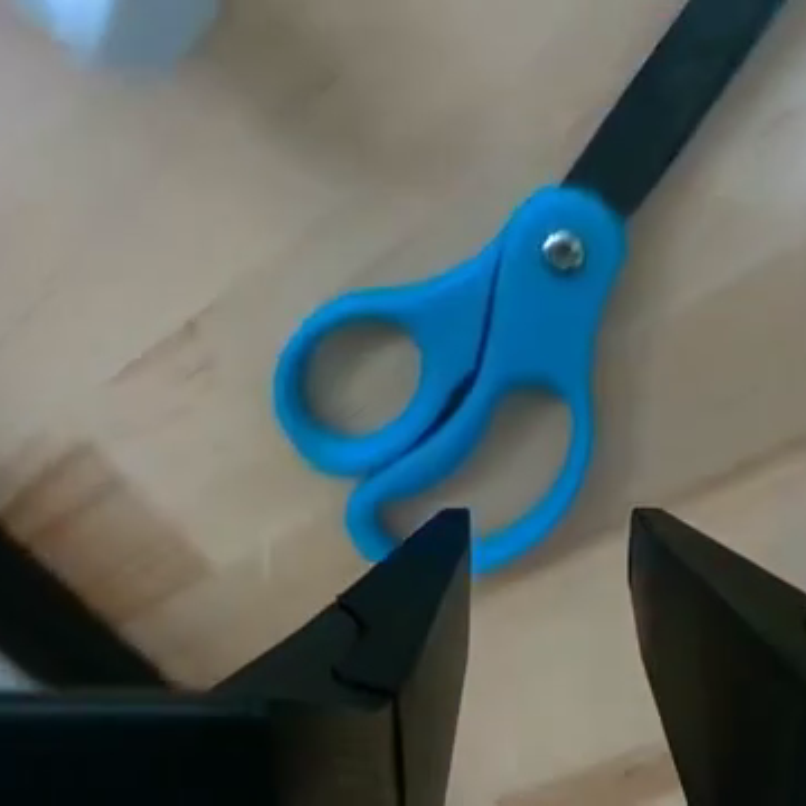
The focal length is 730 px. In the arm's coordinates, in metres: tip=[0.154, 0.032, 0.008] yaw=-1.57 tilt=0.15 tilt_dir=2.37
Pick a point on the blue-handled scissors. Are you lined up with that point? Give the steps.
Blue-handled scissors: at (446, 415)
Spot straight below the gripper: (557, 470)
Error right in the image ≈ -0.019 m
Error up in the image ≈ 0.010 m
Image right, in the arm's axes = (cos(yaw), sin(yaw)) = (cos(-1.57), sin(-1.57)) = (0.001, -1.000)
Image up, in the arm's axes = (-sin(yaw), cos(yaw)) = (1.000, 0.001)
Move = error right × image right + error up × image up = -0.019 × (0.001, -1.000) + 0.010 × (1.000, 0.001) = (0.010, 0.019) m
Goal = tip + move = (0.154, 0.032) + (0.010, 0.019) = (0.164, 0.051) m
Length of the move = √(0.010² + 0.019²) = 0.021 m
Lined up (within 0.02 m)? 0.021 ≥ 0.02, so no
